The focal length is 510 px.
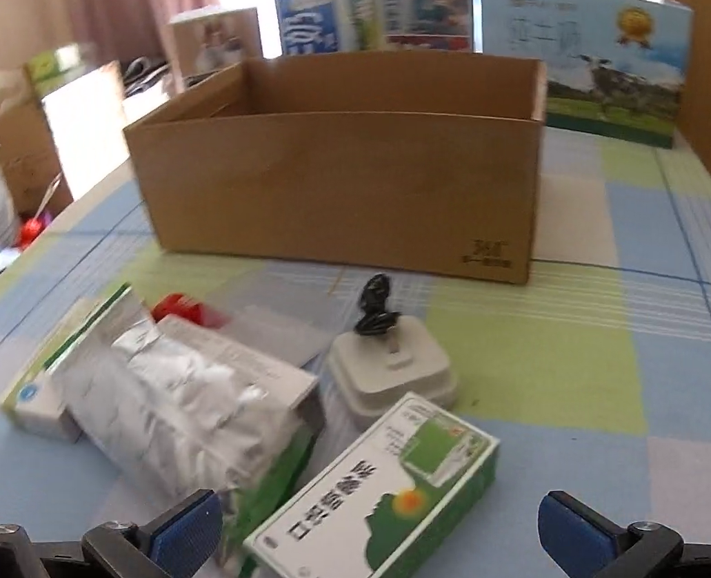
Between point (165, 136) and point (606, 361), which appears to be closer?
point (606, 361)

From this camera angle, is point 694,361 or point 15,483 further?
point 694,361

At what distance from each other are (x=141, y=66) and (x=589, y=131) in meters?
1.384

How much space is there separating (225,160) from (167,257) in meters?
0.128

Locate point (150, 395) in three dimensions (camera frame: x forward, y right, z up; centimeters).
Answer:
(23.9, -10.5, -5.1)

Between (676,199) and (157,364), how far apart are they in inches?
20.24

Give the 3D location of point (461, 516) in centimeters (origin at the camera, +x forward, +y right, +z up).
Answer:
(22.4, 5.1, -10.9)

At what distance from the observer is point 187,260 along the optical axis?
17.59 inches

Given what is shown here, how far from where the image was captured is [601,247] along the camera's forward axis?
0.405 m

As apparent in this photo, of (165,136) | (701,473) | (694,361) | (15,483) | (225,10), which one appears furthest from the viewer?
(225,10)

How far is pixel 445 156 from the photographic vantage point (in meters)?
0.327

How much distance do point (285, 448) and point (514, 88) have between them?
408 millimetres

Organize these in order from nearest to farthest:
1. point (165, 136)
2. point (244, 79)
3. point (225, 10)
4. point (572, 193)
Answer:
point (165, 136) < point (572, 193) < point (244, 79) < point (225, 10)

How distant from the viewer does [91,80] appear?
115.0cm

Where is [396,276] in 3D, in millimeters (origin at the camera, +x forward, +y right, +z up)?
(398, 32, 10)

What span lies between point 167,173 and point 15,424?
234mm

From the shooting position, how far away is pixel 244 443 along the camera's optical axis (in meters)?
0.229

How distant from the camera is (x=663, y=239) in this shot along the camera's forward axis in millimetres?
408

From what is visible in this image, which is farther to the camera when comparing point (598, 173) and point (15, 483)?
point (598, 173)

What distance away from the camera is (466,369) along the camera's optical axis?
0.312 meters

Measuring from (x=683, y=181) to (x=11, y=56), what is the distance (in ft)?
6.671

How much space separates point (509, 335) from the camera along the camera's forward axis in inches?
13.08

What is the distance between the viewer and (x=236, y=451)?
0.741ft
